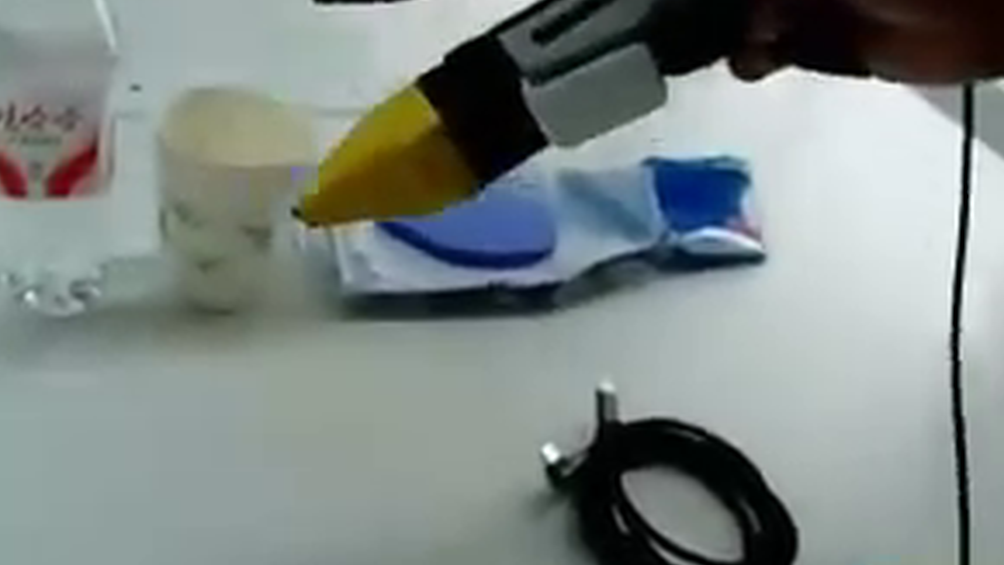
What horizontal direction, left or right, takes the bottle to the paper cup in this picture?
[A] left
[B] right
[B] right
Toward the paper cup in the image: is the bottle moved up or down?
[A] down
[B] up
[A] down
